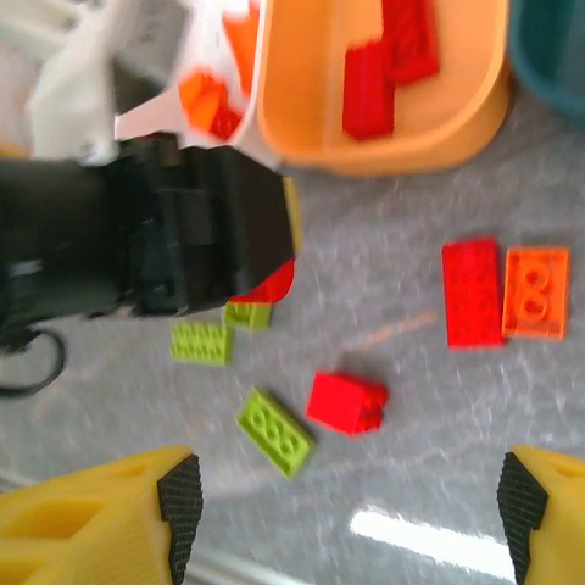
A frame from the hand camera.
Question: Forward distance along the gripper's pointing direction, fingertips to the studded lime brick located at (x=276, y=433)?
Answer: 0.20 meters

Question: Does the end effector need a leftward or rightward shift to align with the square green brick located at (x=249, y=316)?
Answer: Left

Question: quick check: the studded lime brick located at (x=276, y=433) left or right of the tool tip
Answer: Left

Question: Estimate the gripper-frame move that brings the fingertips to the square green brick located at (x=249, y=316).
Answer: Left by 0.08 meters, down by 0.11 meters and forward by 0.25 meters

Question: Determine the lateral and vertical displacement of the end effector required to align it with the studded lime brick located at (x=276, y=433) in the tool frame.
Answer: Left by 0.05 meters and down by 0.18 meters

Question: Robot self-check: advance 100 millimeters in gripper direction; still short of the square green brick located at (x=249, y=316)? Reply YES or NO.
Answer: YES

